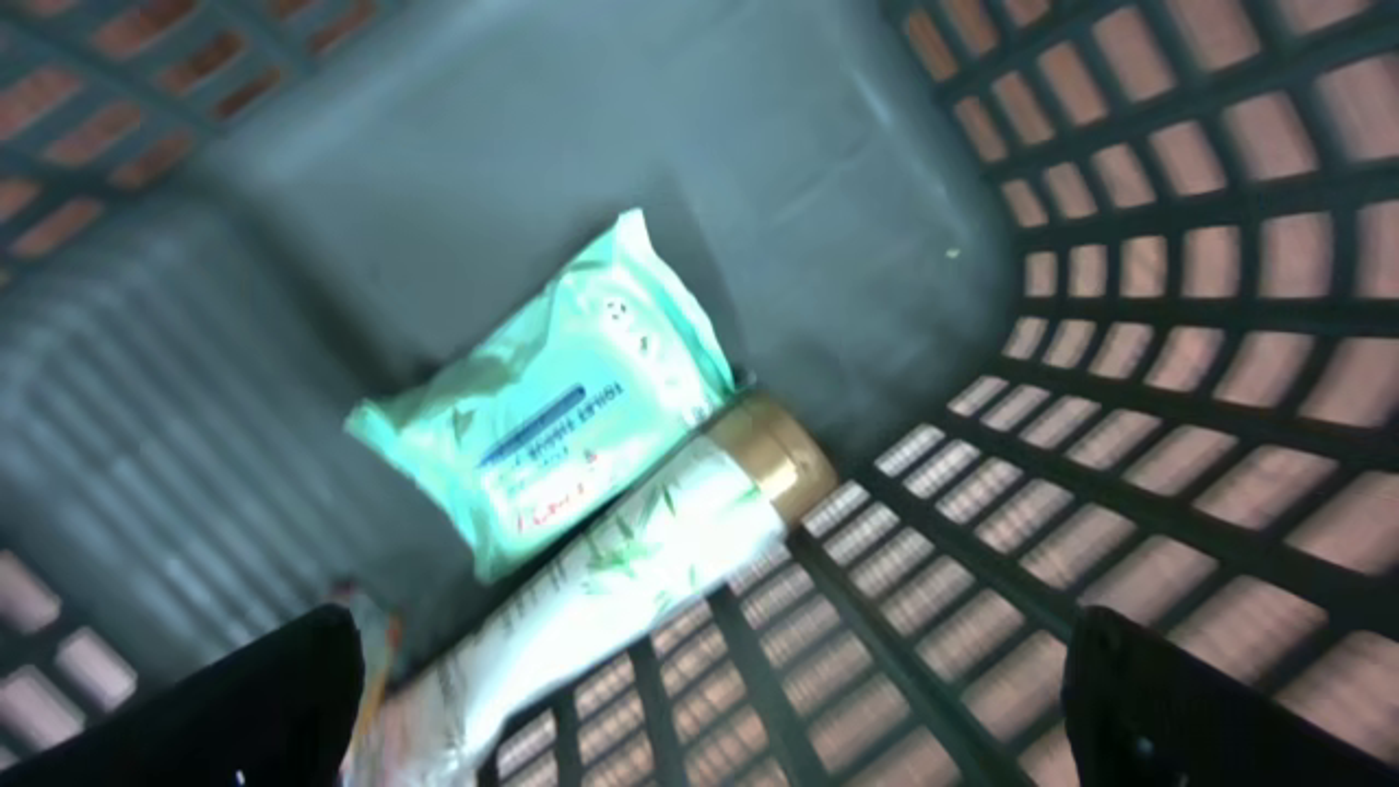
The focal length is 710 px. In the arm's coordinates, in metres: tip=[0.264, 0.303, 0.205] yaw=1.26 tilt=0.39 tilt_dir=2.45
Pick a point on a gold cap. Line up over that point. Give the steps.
Gold cap: at (777, 453)
Spot straight below the gripper: (632, 445)
Gap right in the image ≈ 0.049 m
Gap up in the image ≈ -0.001 m
Image right, in the arm's axes = (cos(yaw), sin(yaw)) = (cos(1.26), sin(1.26)) = (0.306, 0.952)
Image up, in the arm's axes = (-sin(yaw), cos(yaw)) = (-0.952, 0.306)
Move = gap right × image right + gap up × image up = 0.049 × (0.306, 0.952) + (-0.001) × (-0.952, 0.306) = (0.016, 0.046) m
Goal = tip + move = (0.264, 0.303) + (0.016, 0.046) = (0.280, 0.349) m
Distance to move = √(0.016² + 0.046²) = 0.049 m
Lined up before moving (within 0.02 m)? 0.049 ≥ 0.02, so no
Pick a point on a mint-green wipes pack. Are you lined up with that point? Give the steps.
Mint-green wipes pack: at (549, 394)
Spot straight below the gripper: (632, 445)
Gap right in the image ≈ -0.029 m
Gap up in the image ≈ 0.018 m
Image right, in the arm's axes = (cos(yaw), sin(yaw)) = (cos(1.26), sin(1.26)) = (0.306, 0.952)
Image up, in the arm's axes = (-sin(yaw), cos(yaw)) = (-0.952, 0.306)
Move = gap right × image right + gap up × image up = -0.029 × (0.306, 0.952) + 0.018 × (-0.952, 0.306) = (-0.026, -0.022) m
Goal = tip + move = (0.264, 0.303) + (-0.026, -0.022) = (0.238, 0.281) m
Distance to move = √((-0.026)² + (-0.022)²) = 0.034 m
Lined up (within 0.02 m)? 0.034 ≥ 0.02, so no
